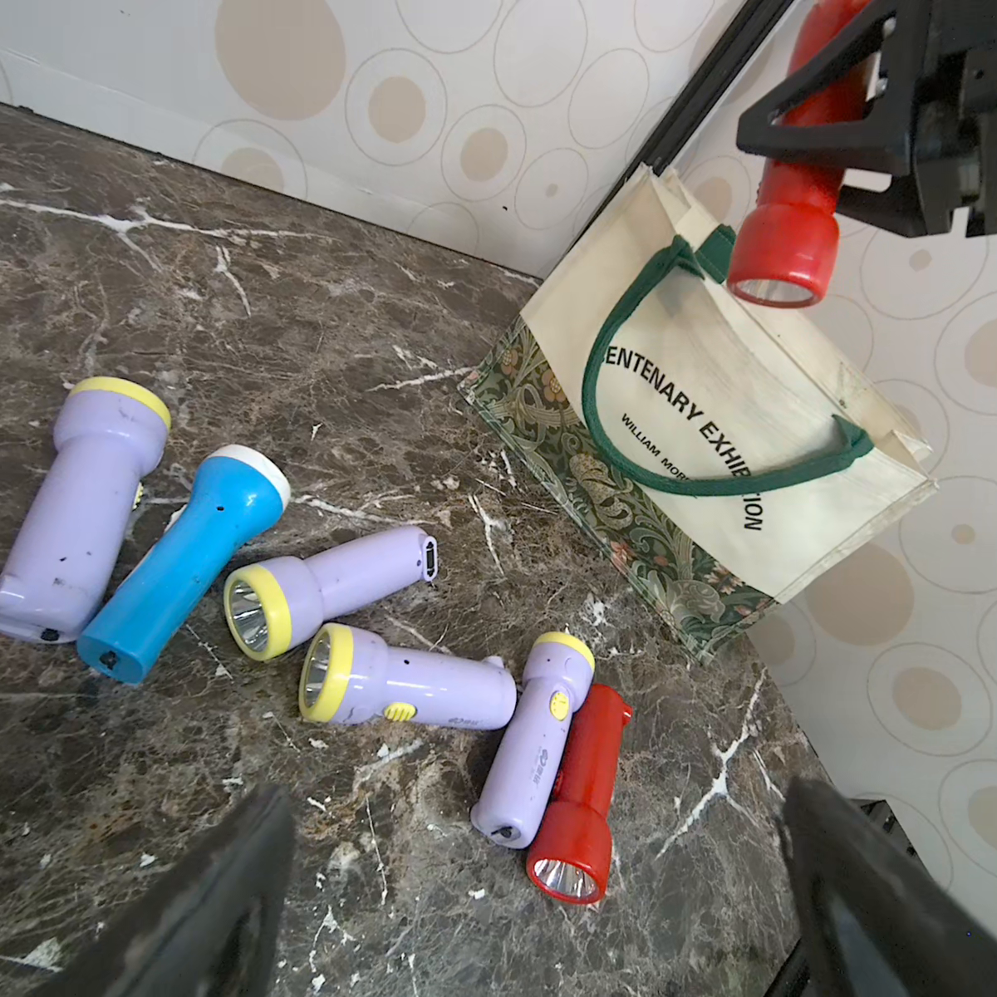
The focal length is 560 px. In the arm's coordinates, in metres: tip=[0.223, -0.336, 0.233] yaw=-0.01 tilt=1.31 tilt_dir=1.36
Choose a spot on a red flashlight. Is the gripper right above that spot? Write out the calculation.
Red flashlight: at (568, 857)
Going straight down, the gripper lands at: (202, 969)
Gap right in the image ≈ 0.154 m
Gap up in the image ≈ 0.050 m
Image right, in the arm's axes = (cos(yaw), sin(yaw)) = (cos(-0.01), sin(-0.01)) = (1.000, -0.010)
Image up, in the arm's axes = (-sin(yaw), cos(yaw)) = (0.010, 1.000)
Move = gap right × image right + gap up × image up = 0.154 × (1.000, -0.010) + 0.050 × (0.010, 1.000) = (0.154, 0.048) m
New position = tip + move = (0.223, -0.336) + (0.154, 0.048) = (0.377, -0.288) m
Distance to move = √(0.154² + 0.048²) = 0.161 m
Lined up (within 0.02 m)? 0.161 ≥ 0.02, so no
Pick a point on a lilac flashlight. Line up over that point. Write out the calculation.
Lilac flashlight: at (507, 815)
Going straight down, the gripper lands at: (202, 969)
Gap right in the image ≈ 0.118 m
Gap up in the image ≈ 0.065 m
Image right, in the arm's axes = (cos(yaw), sin(yaw)) = (cos(-0.01), sin(-0.01)) = (1.000, -0.010)
Image up, in the arm's axes = (-sin(yaw), cos(yaw)) = (0.010, 1.000)
Move = gap right × image right + gap up × image up = 0.118 × (1.000, -0.010) + 0.065 × (0.010, 1.000) = (0.119, 0.064) m
New position = tip + move = (0.223, -0.336) + (0.119, 0.064) = (0.342, -0.272) m
Distance to move = √(0.119² + 0.064²) = 0.135 m
Lined up before moving (within 0.02 m)? 0.135 ≥ 0.02, so no
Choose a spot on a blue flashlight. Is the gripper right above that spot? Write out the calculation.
Blue flashlight: at (241, 486)
Going straight down, the gripper lands at: (202, 969)
Gap right in the image ≈ -0.063 m, ignoring height (the point only appears right of the landing spot because of the viewpoint)
Gap up in the image ≈ 0.180 m
Image right, in the arm's axes = (cos(yaw), sin(yaw)) = (cos(-0.01), sin(-0.01)) = (1.000, -0.010)
Image up, in the arm's axes = (-sin(yaw), cos(yaw)) = (0.010, 1.000)
Move = gap right × image right + gap up × image up = -0.063 × (1.000, -0.010) + 0.180 × (0.010, 1.000) = (-0.061, 0.181) m
New position = tip + move = (0.223, -0.336) + (-0.061, 0.181) = (0.162, -0.155) m
Distance to move = √((-0.061)² + 0.181²) = 0.191 m
Lined up (within 0.02 m)? 0.191 ≥ 0.02, so no
